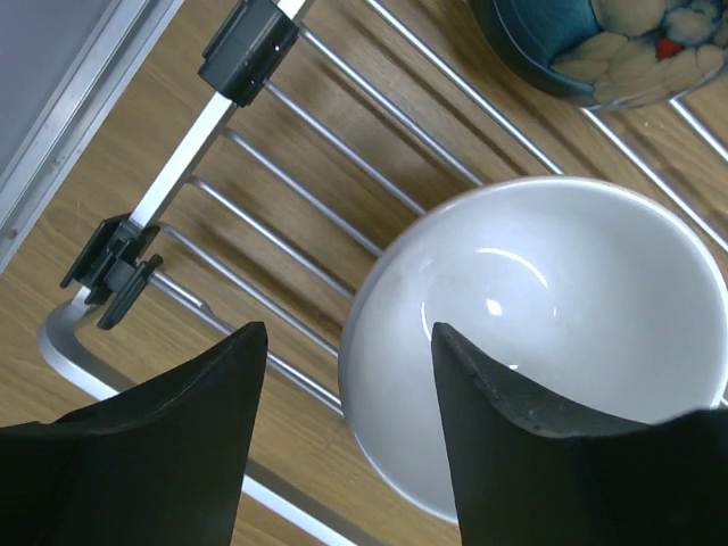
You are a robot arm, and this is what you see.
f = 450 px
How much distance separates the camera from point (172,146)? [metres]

0.216

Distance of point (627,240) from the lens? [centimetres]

14.0

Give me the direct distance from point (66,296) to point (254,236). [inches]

4.3

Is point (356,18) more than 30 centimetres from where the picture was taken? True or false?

False

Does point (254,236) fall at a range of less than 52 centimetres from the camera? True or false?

True

